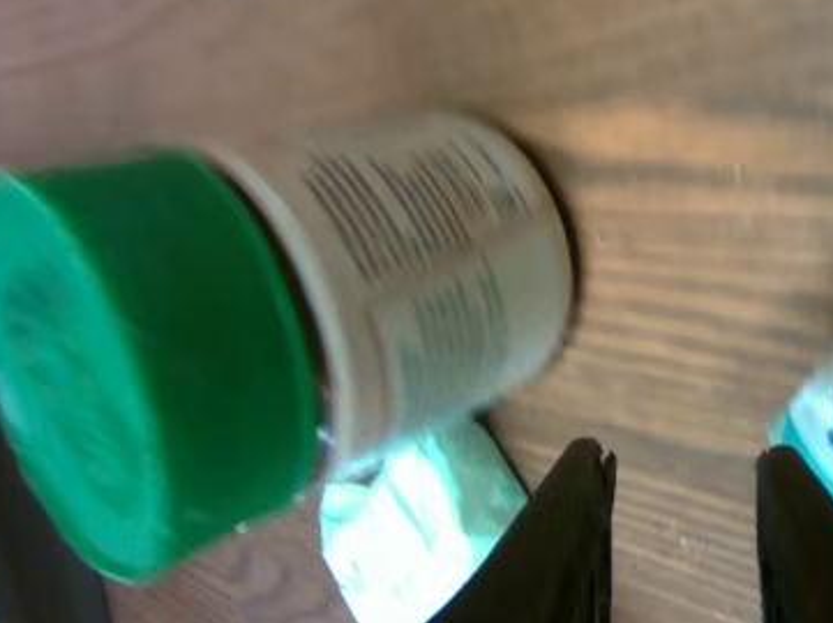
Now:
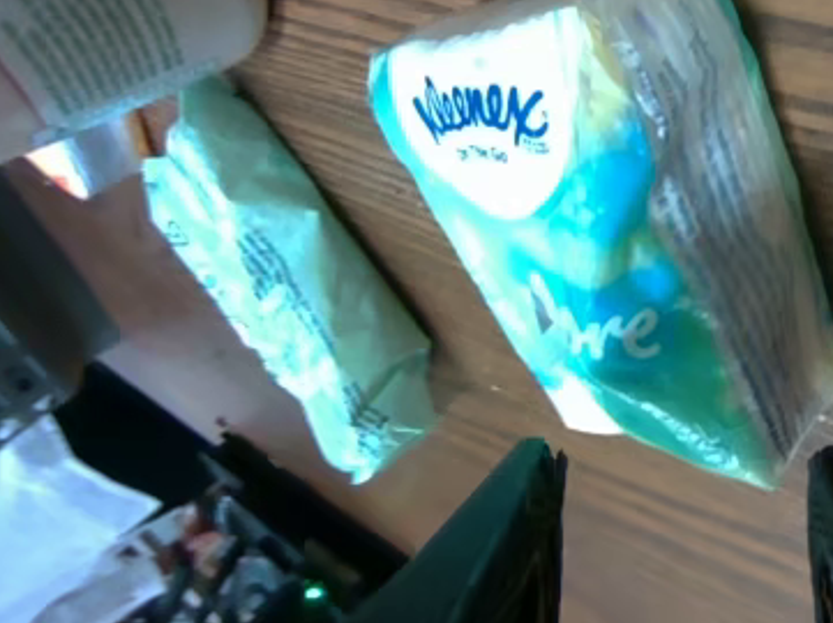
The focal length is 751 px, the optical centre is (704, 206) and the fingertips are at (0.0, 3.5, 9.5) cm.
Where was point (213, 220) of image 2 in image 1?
[431, 559]
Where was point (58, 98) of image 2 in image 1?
[406, 419]
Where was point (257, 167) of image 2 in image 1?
[492, 497]
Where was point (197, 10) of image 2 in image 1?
[524, 334]
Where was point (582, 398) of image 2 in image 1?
out of view
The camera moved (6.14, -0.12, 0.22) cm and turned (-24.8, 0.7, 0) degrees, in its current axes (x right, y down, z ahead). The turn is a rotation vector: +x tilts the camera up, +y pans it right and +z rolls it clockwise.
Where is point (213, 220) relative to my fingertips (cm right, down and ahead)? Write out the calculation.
Match in image 1: (431, 559)
Lens distortion: small
Without the rotation = (431, 559) rotated by (24.8, -0.7, 0) degrees = (447, 212)
Parallax in x = 447 - 213 = 234 px
Pixels from centre = 447 - 704 = -257 px
Depth = (focal length * move right - pixels from centre * move ahead) / parallax = (751 * 6.14 - (-257) * 0.22) / 234 = (4611.14 - (-56.54)) / 234 = 4667.68 / 234 = 19.9 cm
Right of the camera = (x - centre x) * depth / focal length = (213 - 704) * 19.9 / 751 = -13.0 cm
Down from the camera = (y - centre y) * depth / focal length = (220 - 206) * 19.9 / 751 = 0.4 cm
From the fingertips = (right, down, depth) - fingertips = (-13.0, 0.4, 19.9) - (0.0, 3.5, 9.5) = (-13.0, -3.1, 10.4) cm
Between the fingers? no
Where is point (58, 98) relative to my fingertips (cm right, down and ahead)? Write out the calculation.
Match in image 1: (406, 419)
Lens distortion: small
Without the rotation = (406, 419) rotated by (24.8, -0.7, 0) degrees = (403, 88)
Parallax in x = 403 - 58 = 345 px
Pixels from centre = 403 - 704 = -301 px
Depth = (focal length * move right - pixels from centre * move ahead) / parallax = (751 * 6.14 - (-301) * 0.22) / 345 = (4611.14 - (-66.22)) / 345 = 4677.36 / 345 = 13.6 cm
Right of the camera = (x - centre x) * depth / focal length = (58 - 704) * 13.6 / 751 = -11.7 cm
Down from the camera = (y - centre y) * depth / focal length = (98 - 206) * 13.6 / 751 = -2.0 cm
From the fingertips = (right, down, depth) - fingertips = (-11.7, -2.0, 13.6) - (0.0, 3.5, 9.5) = (-11.7, -5.5, 4.1) cm
Between the fingers? no
